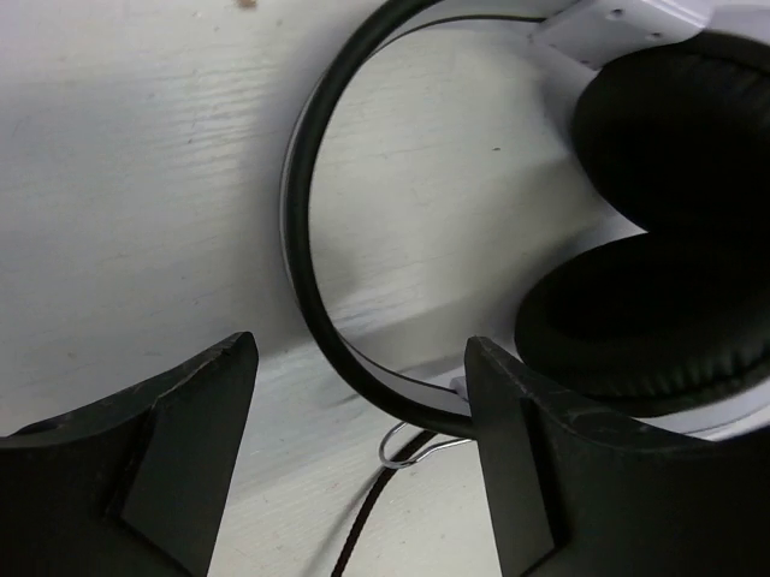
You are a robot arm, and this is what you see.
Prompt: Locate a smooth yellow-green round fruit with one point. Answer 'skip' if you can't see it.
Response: skip

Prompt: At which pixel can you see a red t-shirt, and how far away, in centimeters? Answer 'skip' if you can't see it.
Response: skip

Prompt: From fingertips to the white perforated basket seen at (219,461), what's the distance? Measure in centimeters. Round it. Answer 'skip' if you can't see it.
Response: skip

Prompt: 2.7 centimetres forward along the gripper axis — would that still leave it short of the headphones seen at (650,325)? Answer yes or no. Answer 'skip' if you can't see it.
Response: No

